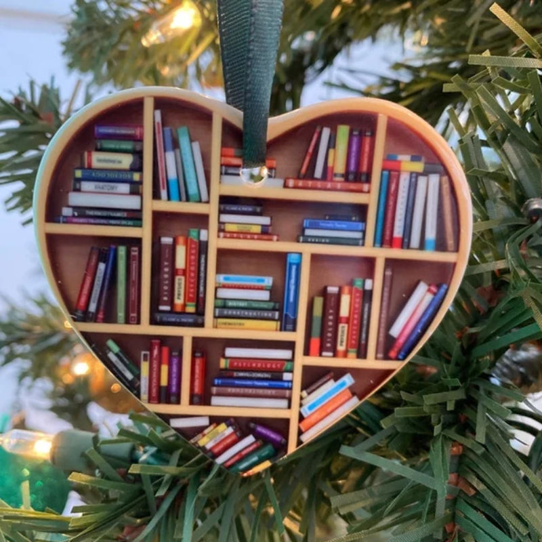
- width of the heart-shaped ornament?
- 7.4 centimeters
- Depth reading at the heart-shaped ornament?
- 16.2 centimeters
